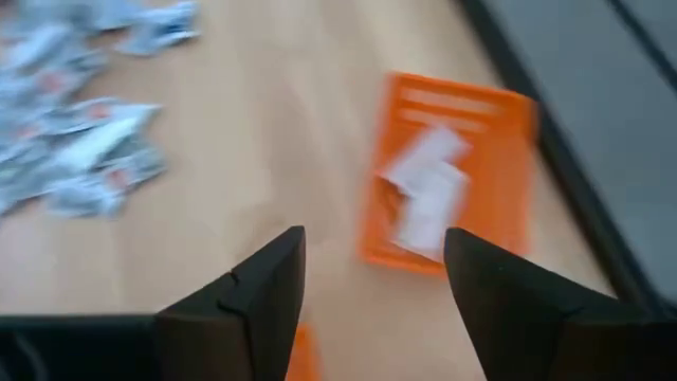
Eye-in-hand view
In the plane perpendicular to the gripper's axis, the tool must move to align with the orange basket at (488, 114) by 4.6 inches right and 0.6 inches up.
The axial distance from the jaws to the orange basket at (488, 114) is 7.9 inches.
